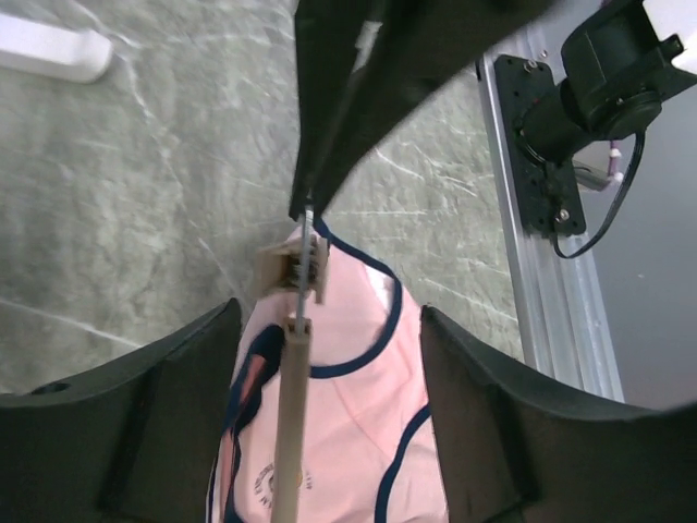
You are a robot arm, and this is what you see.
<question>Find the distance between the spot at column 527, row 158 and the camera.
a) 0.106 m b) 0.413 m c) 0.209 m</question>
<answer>b)</answer>
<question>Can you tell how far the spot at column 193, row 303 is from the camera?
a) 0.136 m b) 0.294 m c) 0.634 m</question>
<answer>b)</answer>
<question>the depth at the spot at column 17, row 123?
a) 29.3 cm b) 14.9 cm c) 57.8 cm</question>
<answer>a)</answer>
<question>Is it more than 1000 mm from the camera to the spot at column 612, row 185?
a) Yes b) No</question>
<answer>b)</answer>
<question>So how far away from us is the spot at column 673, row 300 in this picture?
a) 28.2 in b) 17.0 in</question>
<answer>b)</answer>
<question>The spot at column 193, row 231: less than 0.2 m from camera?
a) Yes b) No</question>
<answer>b)</answer>
